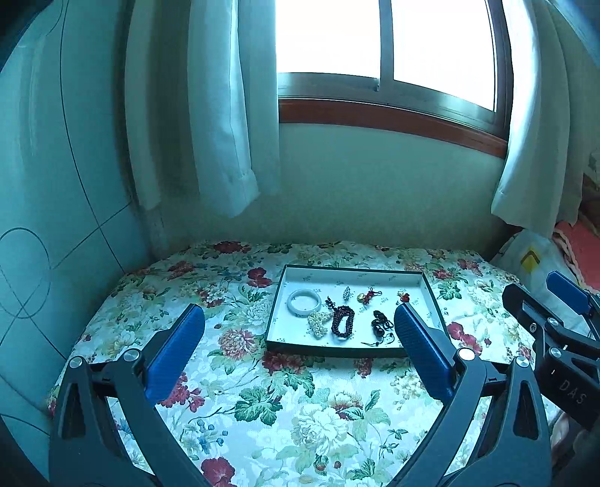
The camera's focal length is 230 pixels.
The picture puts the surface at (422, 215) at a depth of 69.9 centimetres.
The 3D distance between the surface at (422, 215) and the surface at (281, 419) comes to 70.9 centimetres.
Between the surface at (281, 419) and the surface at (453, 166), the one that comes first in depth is the surface at (281, 419).
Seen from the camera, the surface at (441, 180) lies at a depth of 63.3 centimetres.
